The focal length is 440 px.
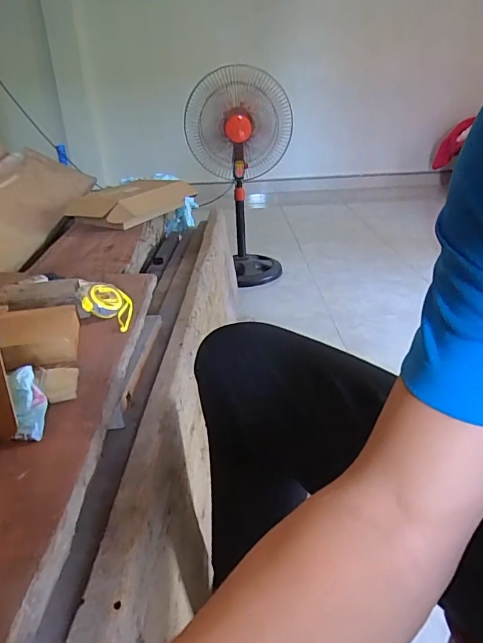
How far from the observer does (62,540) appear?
0.39m

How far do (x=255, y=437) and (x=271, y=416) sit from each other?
3.2 cm

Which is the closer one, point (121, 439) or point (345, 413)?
point (345, 413)

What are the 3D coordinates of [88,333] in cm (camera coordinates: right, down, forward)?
(-23.8, 1.9, 68.4)

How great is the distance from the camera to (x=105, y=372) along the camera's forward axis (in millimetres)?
604

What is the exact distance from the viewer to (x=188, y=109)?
156.8cm

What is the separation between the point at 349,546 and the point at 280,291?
5.371 ft

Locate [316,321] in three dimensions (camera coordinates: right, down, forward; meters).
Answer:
(0.285, -0.001, 1.681)

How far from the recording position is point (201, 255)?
45.62 inches

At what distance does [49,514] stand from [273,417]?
26.3cm

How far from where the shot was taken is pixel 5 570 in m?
0.35

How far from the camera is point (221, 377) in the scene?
53.5 cm

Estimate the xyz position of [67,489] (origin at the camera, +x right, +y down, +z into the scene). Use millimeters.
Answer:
(-168, 162, 431)

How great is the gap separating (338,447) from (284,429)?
68mm

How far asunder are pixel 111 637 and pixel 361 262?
6.511ft

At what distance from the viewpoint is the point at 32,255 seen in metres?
1.11

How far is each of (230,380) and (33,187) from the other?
1.13 meters

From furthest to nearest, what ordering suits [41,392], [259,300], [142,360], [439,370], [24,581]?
[259,300] > [142,360] > [41,392] > [24,581] > [439,370]

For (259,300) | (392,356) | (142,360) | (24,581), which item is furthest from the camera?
(259,300)

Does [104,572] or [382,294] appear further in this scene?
[382,294]

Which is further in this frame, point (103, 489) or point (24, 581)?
point (103, 489)

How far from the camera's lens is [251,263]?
2.04m

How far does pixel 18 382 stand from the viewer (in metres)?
0.51
